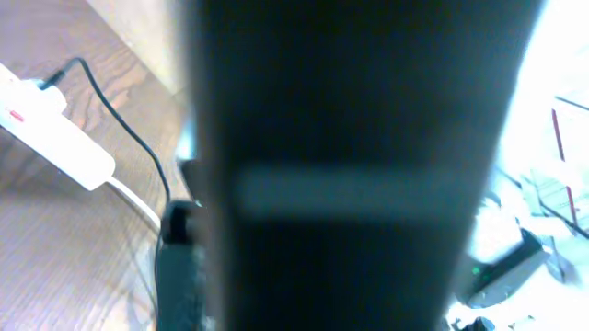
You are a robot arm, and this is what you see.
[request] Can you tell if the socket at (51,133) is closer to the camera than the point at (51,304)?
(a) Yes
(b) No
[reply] (b)
